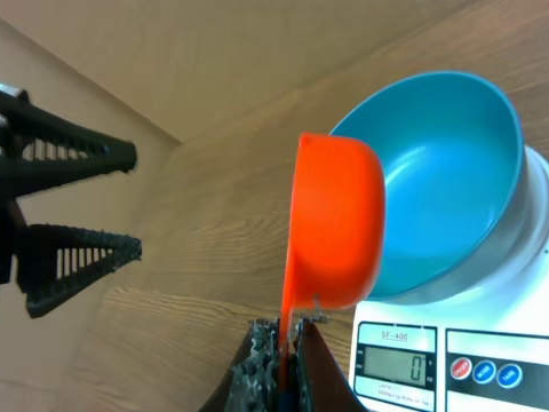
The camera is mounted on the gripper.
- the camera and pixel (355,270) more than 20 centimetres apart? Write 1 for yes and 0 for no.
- 0
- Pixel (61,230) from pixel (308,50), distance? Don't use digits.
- forty-three centimetres
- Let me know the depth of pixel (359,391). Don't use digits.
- twenty-eight centimetres
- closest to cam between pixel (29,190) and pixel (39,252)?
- pixel (29,190)
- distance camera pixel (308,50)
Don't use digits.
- fifty-six centimetres
